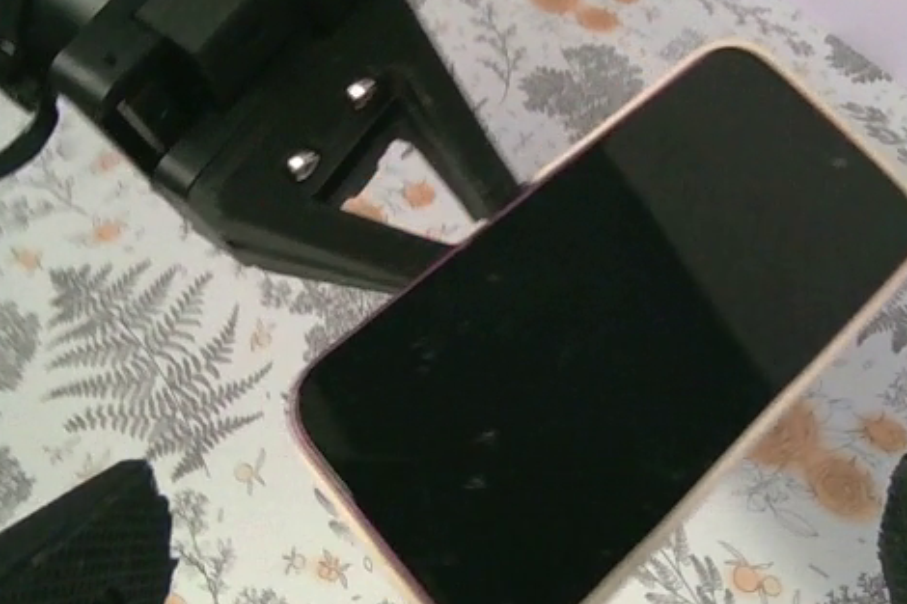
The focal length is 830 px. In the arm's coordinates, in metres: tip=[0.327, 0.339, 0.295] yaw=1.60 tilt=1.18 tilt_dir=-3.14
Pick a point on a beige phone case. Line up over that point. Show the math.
Beige phone case: pixel (657, 537)
Where the gripper would land: below the picture
Offset right in the picture ≈ 0.028 m
Offset up in the picture ≈ 0.024 m
Picture right, in the arm's axes = (cos(yaw), sin(yaw)) = (cos(1.60), sin(1.60)) = (-0.029, 1.000)
Picture up, in the arm's axes = (-sin(yaw), cos(yaw)) = (-1.000, -0.029)
Move = offset right × picture right + offset up × picture up = 0.028 × (-0.029, 1.000) + 0.024 × (-1.000, -0.029) = (-0.025, 0.027) m
Target = tip + move = (0.327, 0.339) + (-0.025, 0.027) = (0.302, 0.366) m
Length of the move = √((-0.025)² + 0.027²) = 0.037 m
Lined up before the move (within 0.02 m)? 0.037 ≥ 0.02, so no
